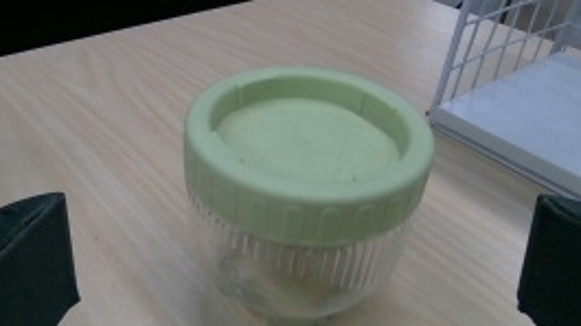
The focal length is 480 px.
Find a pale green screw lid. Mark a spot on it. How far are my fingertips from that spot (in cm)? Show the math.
Where the fingertips would meet: at (289, 204), depth ≈ 11.2 cm
Pale green screw lid: at (308, 143), depth ≈ 16.2 cm
Ahead = object depth − fingertip depth = 16.2 − 11.2 = 5.0 cm
Right of the fingertips ≈ 1.0 cm
Down from the fingertips ≈ -1.8 cm
Total distance = √(ahead² + right² + down²) = √(5.0² + 1.0² + (-1.8)²) = 5.4 cm
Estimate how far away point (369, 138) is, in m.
0.167
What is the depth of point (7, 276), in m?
0.068
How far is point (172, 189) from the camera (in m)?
0.242
